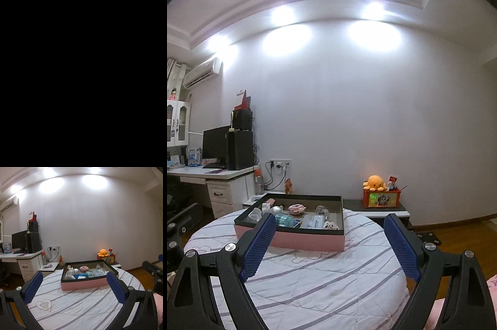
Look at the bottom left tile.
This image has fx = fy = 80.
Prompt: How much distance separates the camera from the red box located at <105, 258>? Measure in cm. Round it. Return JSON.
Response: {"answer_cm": 137}

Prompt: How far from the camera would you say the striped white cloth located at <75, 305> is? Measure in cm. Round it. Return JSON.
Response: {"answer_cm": 23}

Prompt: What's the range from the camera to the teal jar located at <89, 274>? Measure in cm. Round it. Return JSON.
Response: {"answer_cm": 34}

